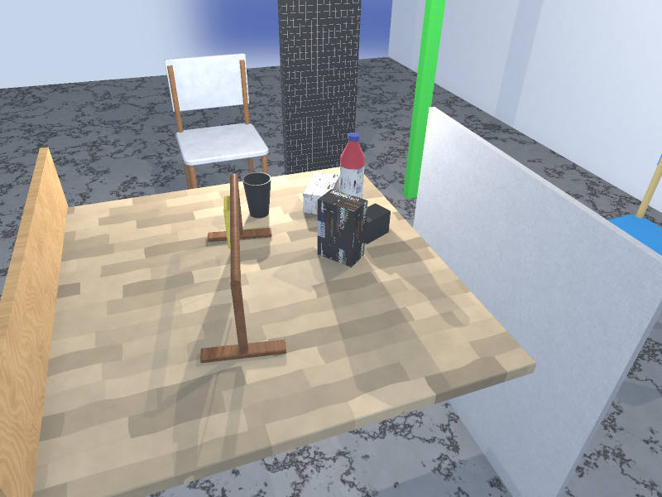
Work out how far the cup at (257,193) is from the camera's viewpoint. Answer in a sentence.
=> It's about 1.29 meters away.
Please estimate how far the surface at (308,188) lies from the surface at (617,430). Tell me briefly.
=> Just about 1.44 meters.
From this vantage point, how far off is the bottle at (352,167)? Tell me briefly.
=> Estimated at 1.31 meters.
the depth at the surface at (308,188)? Answer in a sentence.
=> It's roughly 1.36 meters from the lens.
Estimate depth: the box at (318,190). Answer in a sentence.
=> I'd estimate 1.35 meters.
Straight-line distance, the cup at (257,193) to the box at (318,190)? Tell me briefly.
=> 0.17 meters or so.
The block at (376,222) is how far from the bottle at (352,167)? Tell me briefly.
=> Roughly 0.18 meters in a straight line.
So how far away from us is the block at (376,222) in this picture? Tell me briefly.
=> Depth: 1.24 meters.
